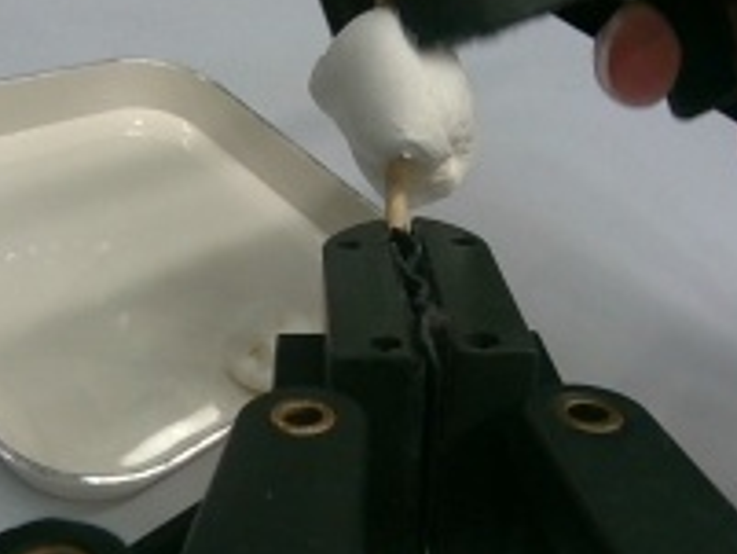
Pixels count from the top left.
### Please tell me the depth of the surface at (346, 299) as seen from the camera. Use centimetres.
Somewhere near 9.0 centimetres.

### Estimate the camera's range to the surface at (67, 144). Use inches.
I'd say 10.8 inches.

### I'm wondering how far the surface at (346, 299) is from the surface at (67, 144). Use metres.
About 0.215 metres, straight-line.

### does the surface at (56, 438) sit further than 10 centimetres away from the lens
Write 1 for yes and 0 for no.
1

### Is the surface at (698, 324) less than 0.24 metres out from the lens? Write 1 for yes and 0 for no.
0

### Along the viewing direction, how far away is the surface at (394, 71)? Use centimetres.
That's 11.4 centimetres.

